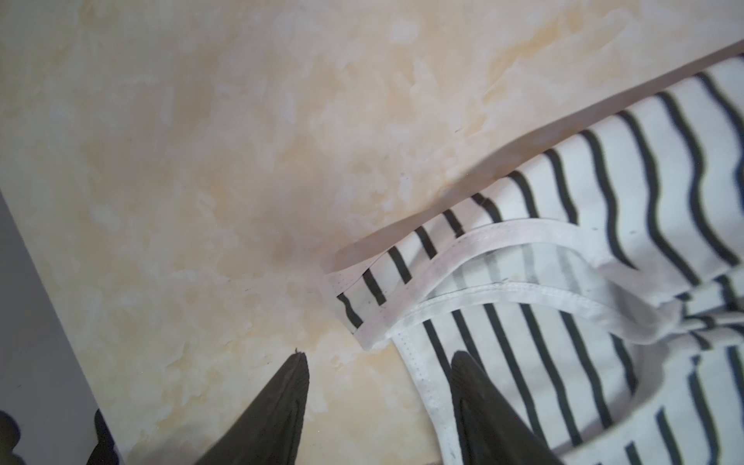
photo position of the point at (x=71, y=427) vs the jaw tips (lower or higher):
lower
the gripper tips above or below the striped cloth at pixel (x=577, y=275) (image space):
below
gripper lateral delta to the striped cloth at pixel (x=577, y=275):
right by 0.111 metres
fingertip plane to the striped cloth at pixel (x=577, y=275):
0.052 metres
